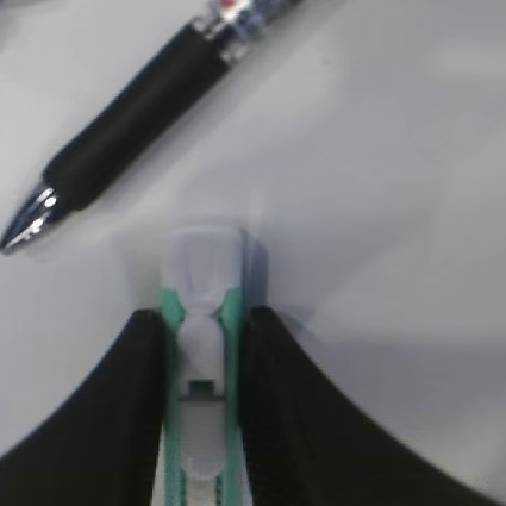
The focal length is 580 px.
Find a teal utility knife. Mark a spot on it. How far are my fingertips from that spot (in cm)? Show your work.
Where the fingertips would meet: pixel (198, 326), depth ≈ 12.1 cm
Teal utility knife: pixel (202, 297), depth ≈ 10.7 cm
Forward = object depth − fingertip depth = 10.7 − 12.1 = -1.4 cm
Right of the fingertips ≈ 0.1 cm
Down from the fingertips ≈ -0.8 cm
Straight-line distance = √(forward² + right² + down²) = √((-1.4)² + 0.1² + (-0.8)²) = 1.6 cm
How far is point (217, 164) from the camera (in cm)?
11.5
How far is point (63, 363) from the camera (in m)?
0.122
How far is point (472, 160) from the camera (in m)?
0.116
